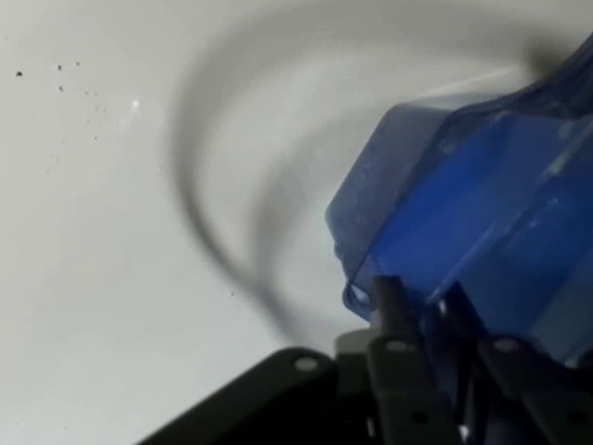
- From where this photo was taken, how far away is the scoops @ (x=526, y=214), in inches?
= 6.3
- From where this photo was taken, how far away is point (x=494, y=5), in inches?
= 9.5
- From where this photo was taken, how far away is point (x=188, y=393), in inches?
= 10.3
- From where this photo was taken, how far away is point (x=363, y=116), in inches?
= 9.6
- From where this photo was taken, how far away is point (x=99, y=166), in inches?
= 9.0
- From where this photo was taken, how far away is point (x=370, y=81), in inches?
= 9.4
